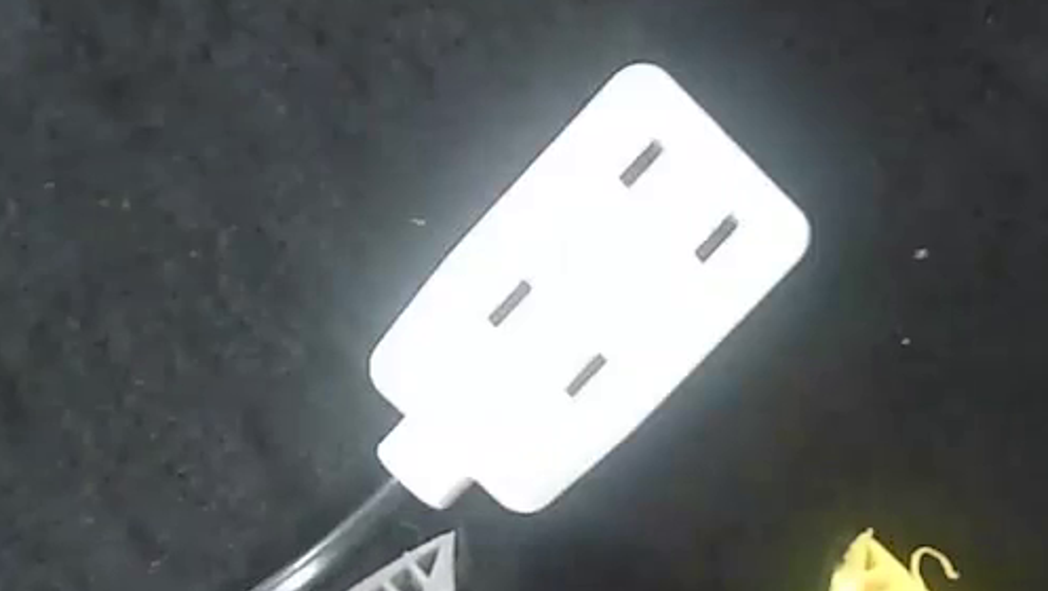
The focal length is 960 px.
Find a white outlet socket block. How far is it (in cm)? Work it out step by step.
Pixel: (587, 286)
Edges: (401, 484), (731, 142)
Size in pixels = √((731 - 401)² + (484 - 142)²) = 475 px
True size ≈ 5.9 cm
Distance = focal length × true size / size in pixels = 960 × 5.9 / 475 = 11.9 cm
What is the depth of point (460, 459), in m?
0.123
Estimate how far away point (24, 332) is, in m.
0.135
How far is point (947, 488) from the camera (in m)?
0.136
